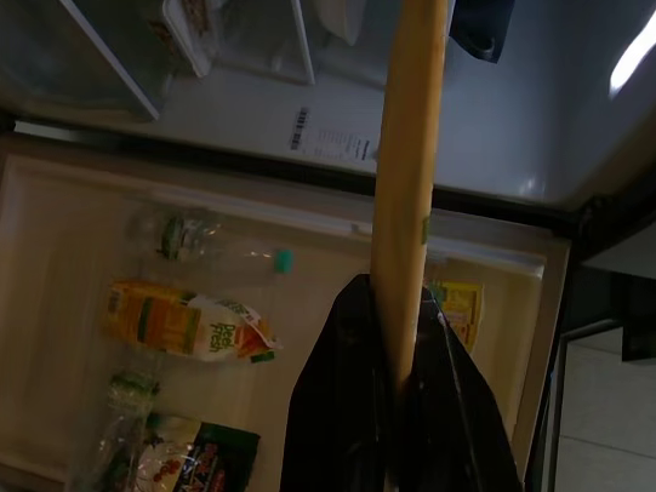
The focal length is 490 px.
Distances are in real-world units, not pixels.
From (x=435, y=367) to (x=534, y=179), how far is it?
2.099 ft

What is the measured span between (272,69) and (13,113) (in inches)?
15.35

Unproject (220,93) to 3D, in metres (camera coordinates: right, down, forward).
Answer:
(-0.155, -0.220, 0.698)

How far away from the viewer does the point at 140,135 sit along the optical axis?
2.280 feet

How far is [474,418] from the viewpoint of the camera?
66 mm

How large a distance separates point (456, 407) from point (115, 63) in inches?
25.29

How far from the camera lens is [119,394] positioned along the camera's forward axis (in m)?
0.610

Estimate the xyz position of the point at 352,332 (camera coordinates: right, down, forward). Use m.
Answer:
(0.004, 0.014, 0.077)

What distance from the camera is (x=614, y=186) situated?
0.552 m

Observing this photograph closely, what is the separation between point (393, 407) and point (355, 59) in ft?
2.272

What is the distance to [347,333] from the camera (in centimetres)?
7.7

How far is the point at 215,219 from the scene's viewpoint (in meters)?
0.620

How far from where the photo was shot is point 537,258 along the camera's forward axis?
0.618 meters

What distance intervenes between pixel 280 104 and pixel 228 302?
0.291m

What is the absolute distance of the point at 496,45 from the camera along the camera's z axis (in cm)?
53.7

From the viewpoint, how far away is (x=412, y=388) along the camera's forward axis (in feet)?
0.228

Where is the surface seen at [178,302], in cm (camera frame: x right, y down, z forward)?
(-17.3, 6.6, 57.1)

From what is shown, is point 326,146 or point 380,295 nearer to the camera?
point 380,295

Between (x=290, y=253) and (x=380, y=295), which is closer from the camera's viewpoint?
(x=380, y=295)

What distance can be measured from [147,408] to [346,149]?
424mm

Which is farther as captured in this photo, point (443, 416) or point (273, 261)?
point (273, 261)
